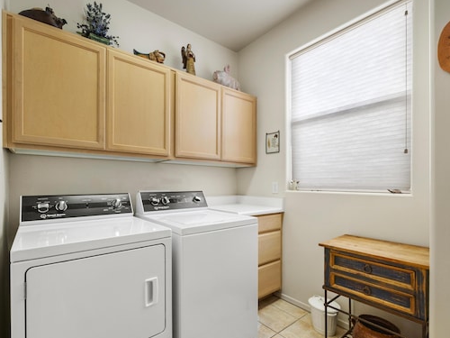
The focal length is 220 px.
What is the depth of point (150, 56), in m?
2.023
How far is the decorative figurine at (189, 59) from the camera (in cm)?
231.8
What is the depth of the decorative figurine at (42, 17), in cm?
148.7
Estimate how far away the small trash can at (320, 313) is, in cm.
187.5
